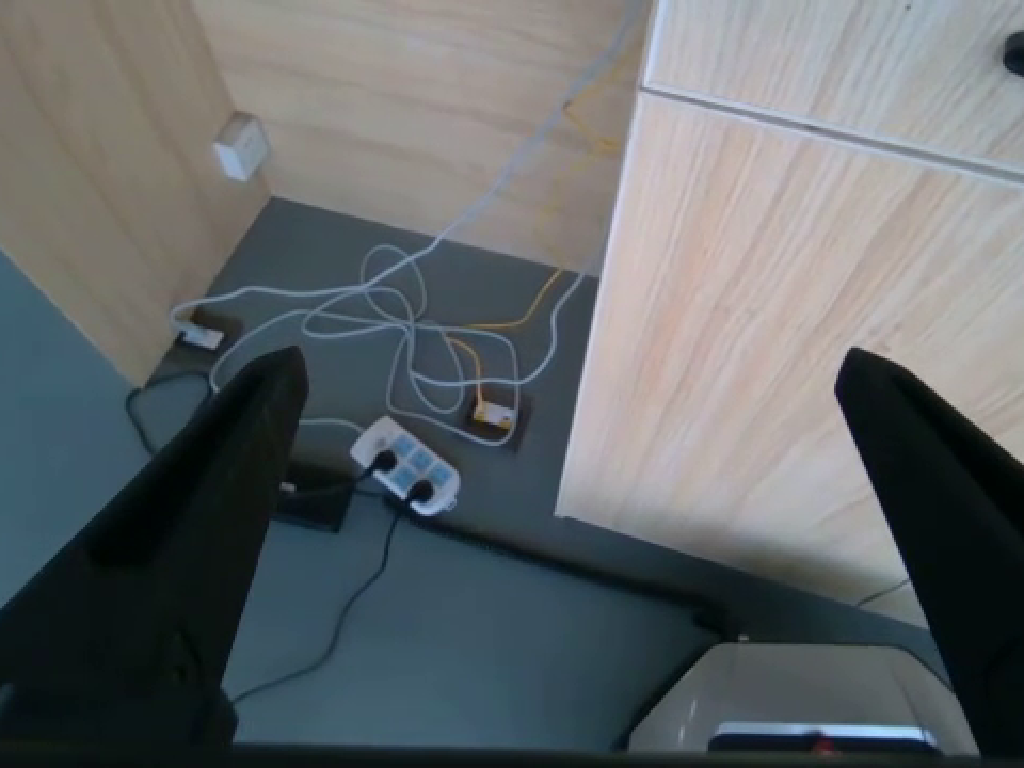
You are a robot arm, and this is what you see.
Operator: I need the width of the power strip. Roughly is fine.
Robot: About 9cm.
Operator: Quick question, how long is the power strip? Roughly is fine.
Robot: About 17cm.
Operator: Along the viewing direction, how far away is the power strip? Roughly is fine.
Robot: About 102cm.
